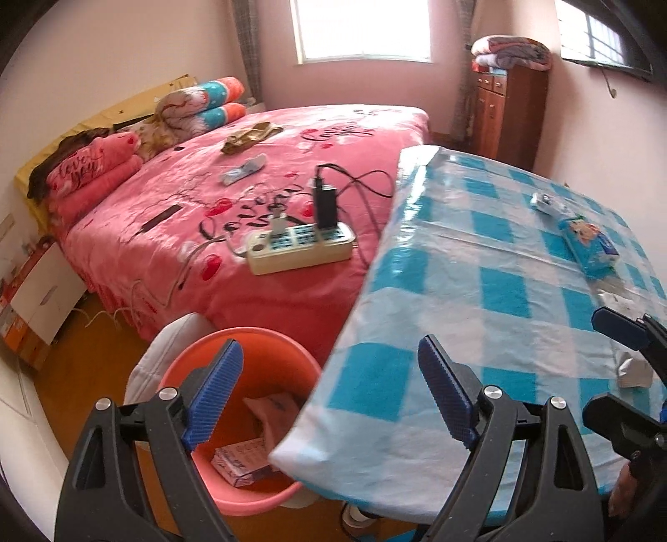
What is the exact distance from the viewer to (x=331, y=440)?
13.7 cm

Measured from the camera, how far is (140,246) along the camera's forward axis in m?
0.53

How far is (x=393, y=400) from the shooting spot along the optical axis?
151 mm

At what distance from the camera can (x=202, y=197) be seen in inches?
26.46

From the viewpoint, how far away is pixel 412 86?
1.97m

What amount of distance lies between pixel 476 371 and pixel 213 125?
2.04 m

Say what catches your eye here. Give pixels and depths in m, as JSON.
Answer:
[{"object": "orange bin", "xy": [267, 355], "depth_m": 0.304}]

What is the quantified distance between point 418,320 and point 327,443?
116mm

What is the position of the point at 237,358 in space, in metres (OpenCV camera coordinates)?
(-0.042, 0.038, 0.105)

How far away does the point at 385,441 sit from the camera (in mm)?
132

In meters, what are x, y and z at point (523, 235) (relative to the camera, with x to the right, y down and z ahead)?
(0.251, -0.048, 0.260)

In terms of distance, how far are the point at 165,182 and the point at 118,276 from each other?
51.1 cm

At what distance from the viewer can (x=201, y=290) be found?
1.347 feet

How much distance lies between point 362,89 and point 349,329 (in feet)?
9.07

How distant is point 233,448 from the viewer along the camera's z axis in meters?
0.27

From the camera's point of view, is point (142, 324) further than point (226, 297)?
Yes

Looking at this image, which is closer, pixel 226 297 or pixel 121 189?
pixel 226 297

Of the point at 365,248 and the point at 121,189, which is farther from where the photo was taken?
the point at 121,189
